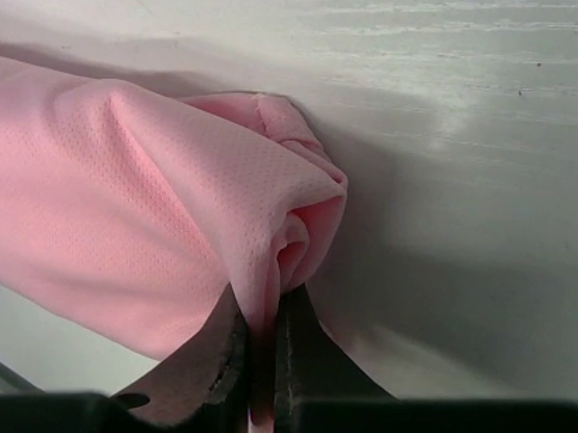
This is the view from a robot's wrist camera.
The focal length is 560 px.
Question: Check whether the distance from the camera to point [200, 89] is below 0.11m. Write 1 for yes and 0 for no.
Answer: 0

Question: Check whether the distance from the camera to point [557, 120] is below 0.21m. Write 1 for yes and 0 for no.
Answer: 1

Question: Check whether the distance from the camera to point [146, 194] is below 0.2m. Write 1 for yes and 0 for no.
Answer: 1

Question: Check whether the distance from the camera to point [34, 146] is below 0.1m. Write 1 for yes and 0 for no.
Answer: 0

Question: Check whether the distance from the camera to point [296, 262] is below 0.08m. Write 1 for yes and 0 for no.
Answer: 0

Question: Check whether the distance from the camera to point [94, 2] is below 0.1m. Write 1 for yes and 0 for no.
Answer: 0

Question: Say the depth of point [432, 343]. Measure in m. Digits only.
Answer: 0.138

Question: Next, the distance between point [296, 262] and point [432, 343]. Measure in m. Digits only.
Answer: 0.042

